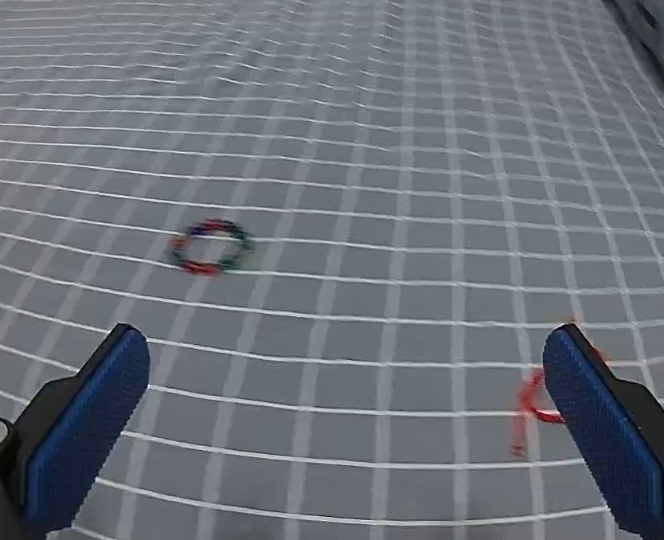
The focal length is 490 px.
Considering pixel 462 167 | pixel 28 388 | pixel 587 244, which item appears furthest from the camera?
pixel 462 167

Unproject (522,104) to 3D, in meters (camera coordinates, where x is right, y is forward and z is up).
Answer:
(0.244, 0.565, 0.205)

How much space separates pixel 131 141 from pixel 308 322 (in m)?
0.307

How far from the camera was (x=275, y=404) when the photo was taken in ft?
1.034

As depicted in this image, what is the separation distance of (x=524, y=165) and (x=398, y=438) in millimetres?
330

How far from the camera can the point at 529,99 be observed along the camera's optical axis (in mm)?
574

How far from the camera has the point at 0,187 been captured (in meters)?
0.445

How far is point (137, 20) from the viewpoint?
71.3 centimetres

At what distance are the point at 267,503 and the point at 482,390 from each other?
6.29 inches

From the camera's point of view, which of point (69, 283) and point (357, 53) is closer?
point (69, 283)

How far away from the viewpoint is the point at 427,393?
321 mm

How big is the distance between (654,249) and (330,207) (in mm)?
317

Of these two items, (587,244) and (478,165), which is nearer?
(587,244)

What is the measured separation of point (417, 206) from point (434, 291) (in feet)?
0.331

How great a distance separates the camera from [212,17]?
0.709 meters

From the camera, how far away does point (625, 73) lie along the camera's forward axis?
63.1 cm

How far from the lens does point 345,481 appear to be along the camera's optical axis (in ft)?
0.924

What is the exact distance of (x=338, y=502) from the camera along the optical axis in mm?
273

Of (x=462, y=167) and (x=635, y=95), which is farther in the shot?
(x=635, y=95)

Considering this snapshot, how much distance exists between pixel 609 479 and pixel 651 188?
0.507 m

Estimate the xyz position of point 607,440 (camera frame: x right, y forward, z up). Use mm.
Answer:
(52, 80, -35)

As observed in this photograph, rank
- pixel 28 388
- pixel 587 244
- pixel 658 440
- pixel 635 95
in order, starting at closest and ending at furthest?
pixel 658 440, pixel 28 388, pixel 587 244, pixel 635 95

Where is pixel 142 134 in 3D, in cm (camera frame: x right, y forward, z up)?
(-21.7, 51.2, 14.8)
